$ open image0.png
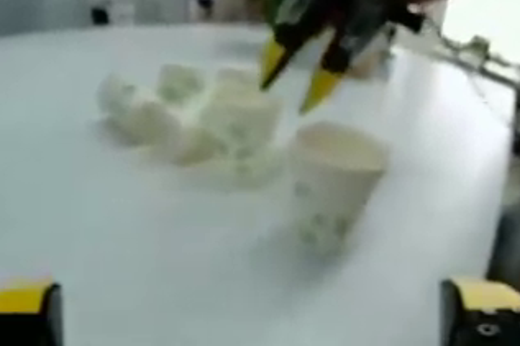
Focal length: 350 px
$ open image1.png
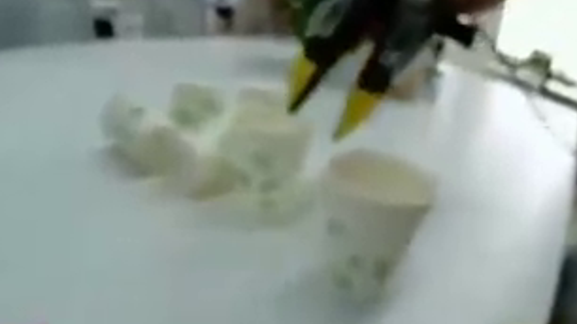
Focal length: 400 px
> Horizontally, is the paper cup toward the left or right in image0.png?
right
